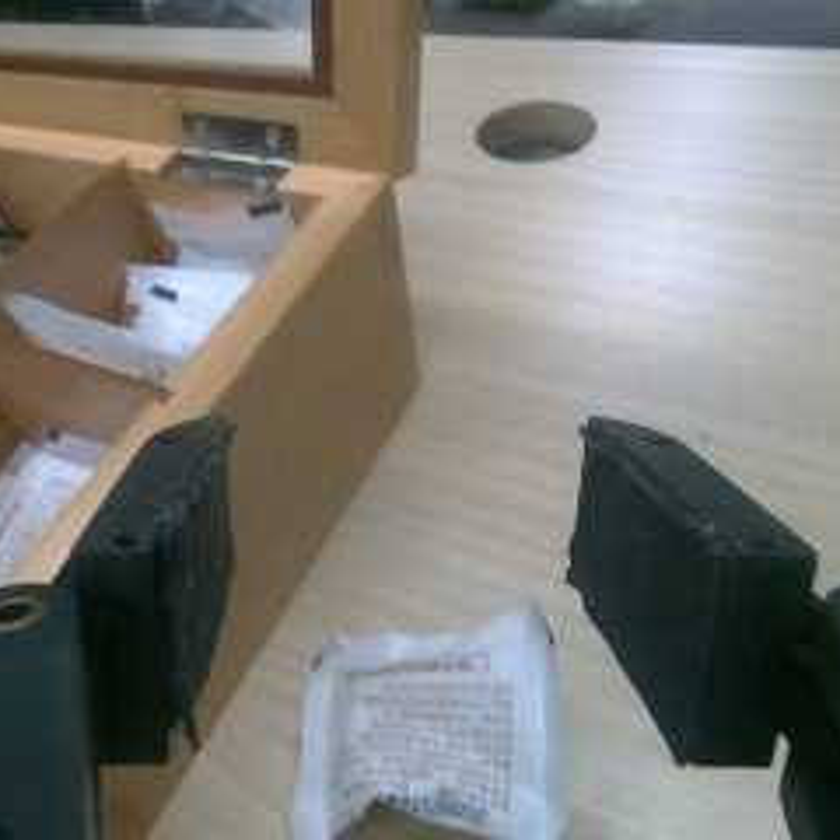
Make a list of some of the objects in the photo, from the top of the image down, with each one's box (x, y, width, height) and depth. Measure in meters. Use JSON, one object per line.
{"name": "white tea bag packet", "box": [150, 200, 148, 70], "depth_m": 0.203}
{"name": "white tea bag packet", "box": [175, 245, 81, 31], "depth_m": 0.223}
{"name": "white tea bag packet", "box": [126, 262, 130, 60], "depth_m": 0.207}
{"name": "white tea bag packet", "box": [133, 287, 95, 98], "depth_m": 0.205}
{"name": "white tea bag packet", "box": [294, 606, 273, 234], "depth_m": 0.152}

